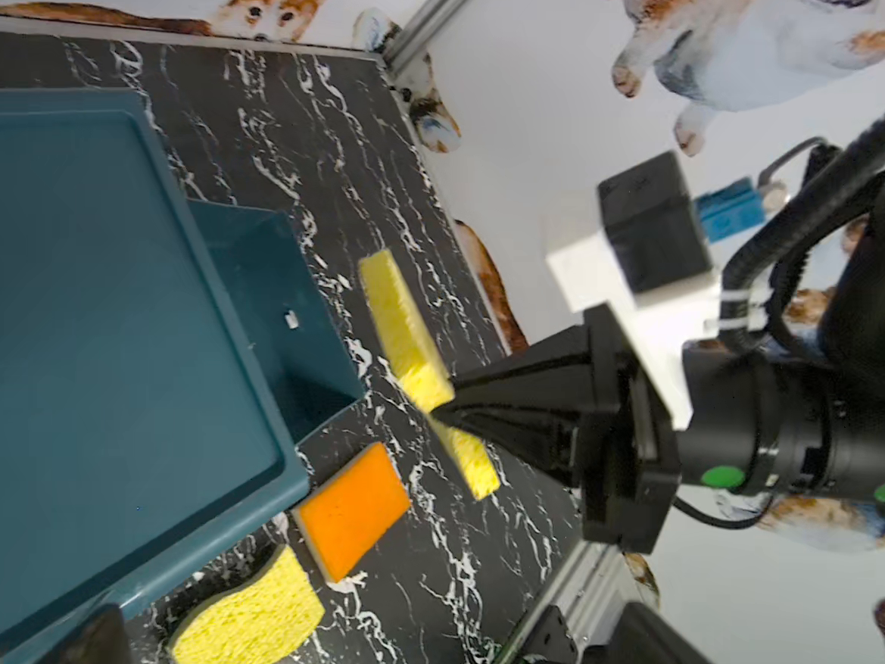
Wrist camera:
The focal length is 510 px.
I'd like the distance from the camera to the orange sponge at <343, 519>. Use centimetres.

46.4 centimetres

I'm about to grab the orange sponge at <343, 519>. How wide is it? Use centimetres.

7.1 centimetres

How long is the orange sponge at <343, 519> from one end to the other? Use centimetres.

11.3 centimetres

